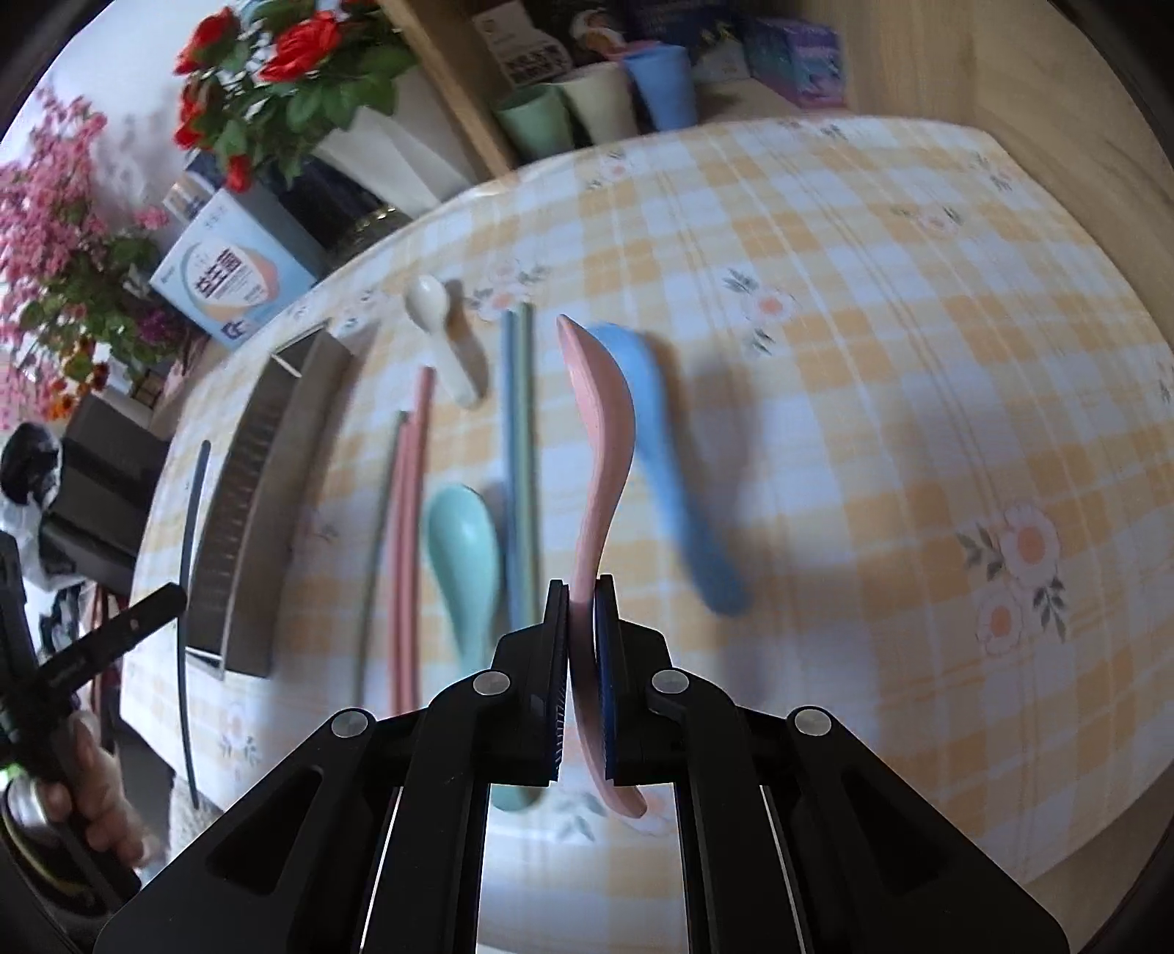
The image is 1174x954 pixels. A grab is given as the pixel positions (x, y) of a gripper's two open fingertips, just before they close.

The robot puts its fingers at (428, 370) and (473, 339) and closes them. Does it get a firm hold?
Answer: Yes

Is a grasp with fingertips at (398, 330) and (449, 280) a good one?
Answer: No

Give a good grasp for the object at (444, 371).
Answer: [[423, 355], [467, 323]]

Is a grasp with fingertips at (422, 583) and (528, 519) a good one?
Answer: Yes

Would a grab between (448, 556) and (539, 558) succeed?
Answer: No

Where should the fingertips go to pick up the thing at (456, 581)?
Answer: [[429, 598], [531, 558]]

